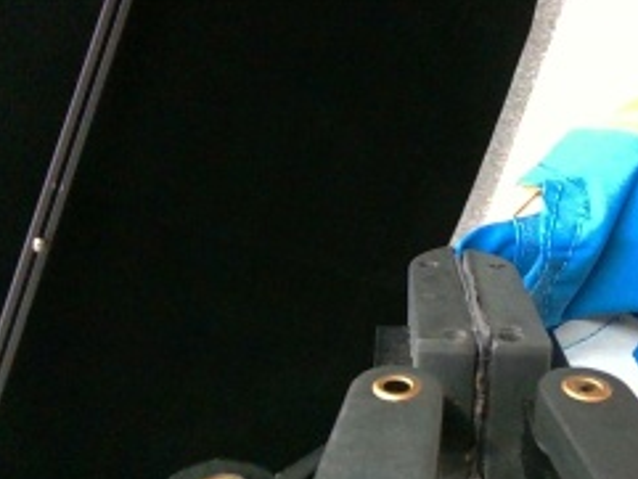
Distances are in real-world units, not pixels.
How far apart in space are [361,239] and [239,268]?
10.60 inches

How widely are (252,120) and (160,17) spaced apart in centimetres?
23.1

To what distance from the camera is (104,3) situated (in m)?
1.024

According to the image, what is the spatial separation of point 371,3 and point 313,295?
615 millimetres

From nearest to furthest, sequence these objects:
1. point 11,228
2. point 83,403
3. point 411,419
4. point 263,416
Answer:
point 411,419, point 11,228, point 83,403, point 263,416

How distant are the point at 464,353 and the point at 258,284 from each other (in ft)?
3.820

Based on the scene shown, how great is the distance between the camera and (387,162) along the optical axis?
124.9 centimetres

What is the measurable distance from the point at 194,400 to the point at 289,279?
1.078ft

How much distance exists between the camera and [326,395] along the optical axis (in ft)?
4.445

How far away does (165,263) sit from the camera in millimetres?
1167

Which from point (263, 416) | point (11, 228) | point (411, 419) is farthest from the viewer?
point (263, 416)

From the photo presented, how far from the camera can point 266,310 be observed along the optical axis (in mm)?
1254

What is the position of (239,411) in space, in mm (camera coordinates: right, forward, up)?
(-171, 1298, -382)

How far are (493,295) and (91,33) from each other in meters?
1.083

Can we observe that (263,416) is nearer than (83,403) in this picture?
No

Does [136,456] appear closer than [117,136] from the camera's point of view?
No

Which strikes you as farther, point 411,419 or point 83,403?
point 83,403

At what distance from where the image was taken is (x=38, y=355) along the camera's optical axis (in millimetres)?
1140

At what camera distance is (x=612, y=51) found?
1.737 ft

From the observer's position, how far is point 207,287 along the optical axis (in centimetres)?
120.3

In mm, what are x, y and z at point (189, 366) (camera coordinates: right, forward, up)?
(-263, 1236, -265)

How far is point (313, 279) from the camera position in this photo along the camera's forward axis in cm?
126.6

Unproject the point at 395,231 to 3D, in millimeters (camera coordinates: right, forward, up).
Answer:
(177, 1297, 18)
